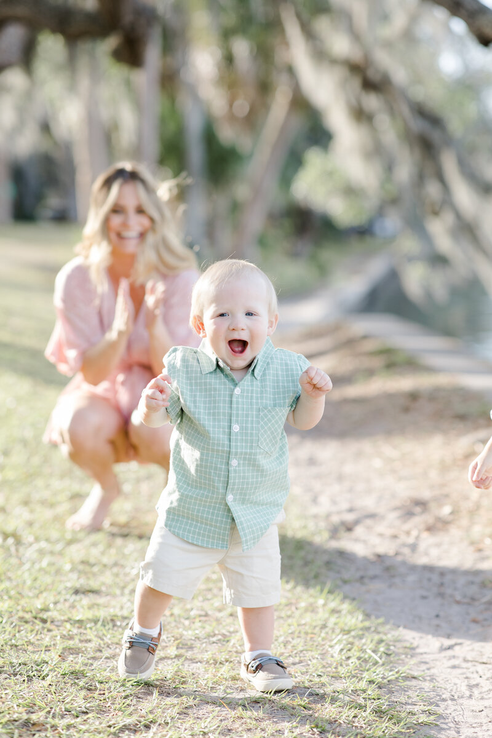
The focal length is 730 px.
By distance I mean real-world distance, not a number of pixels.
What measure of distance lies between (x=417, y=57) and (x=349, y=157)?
244 centimetres

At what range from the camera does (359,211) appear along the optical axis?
12227mm

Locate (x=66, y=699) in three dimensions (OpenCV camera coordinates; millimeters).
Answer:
(-497, 914, 2027)

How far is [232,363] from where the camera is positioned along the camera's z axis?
2.14 metres

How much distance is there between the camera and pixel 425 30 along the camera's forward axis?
389 inches

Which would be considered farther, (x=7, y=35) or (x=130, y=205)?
(x=7, y=35)

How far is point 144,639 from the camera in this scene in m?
2.17

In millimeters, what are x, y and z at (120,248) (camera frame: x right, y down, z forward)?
(-569, -544, 3320)

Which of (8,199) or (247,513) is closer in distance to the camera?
(247,513)

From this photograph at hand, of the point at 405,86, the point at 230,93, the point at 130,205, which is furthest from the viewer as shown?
the point at 230,93

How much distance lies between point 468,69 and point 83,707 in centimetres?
1042

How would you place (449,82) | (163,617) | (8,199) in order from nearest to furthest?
1. (163,617)
2. (449,82)
3. (8,199)

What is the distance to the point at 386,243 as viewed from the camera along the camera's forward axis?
35188 millimetres

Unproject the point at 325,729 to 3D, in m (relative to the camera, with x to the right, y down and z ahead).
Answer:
(0.22, 0.99, 2.02)

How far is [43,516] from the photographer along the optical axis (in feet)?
11.6

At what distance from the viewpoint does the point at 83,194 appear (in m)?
13.1

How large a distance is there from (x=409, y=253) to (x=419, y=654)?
9.69m

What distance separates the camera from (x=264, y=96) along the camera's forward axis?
1229 cm

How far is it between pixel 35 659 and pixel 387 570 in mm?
1637

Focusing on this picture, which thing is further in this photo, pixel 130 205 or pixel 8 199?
pixel 8 199

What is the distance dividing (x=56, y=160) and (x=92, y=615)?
34942mm

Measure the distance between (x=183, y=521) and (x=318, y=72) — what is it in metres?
7.47

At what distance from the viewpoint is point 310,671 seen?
2.32 m
